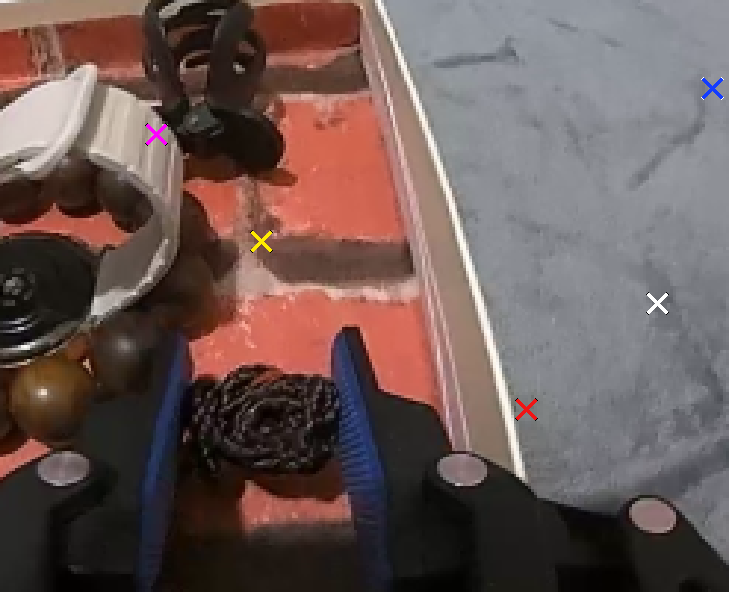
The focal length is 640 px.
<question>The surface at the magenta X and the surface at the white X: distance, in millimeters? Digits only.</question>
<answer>136</answer>
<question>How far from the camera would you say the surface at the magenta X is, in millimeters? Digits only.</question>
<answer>115</answer>
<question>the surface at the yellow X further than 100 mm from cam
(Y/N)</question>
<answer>Y</answer>
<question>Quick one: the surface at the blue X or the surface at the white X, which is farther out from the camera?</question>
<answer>surface at the blue X</answer>
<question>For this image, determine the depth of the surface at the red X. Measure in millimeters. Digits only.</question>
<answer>147</answer>
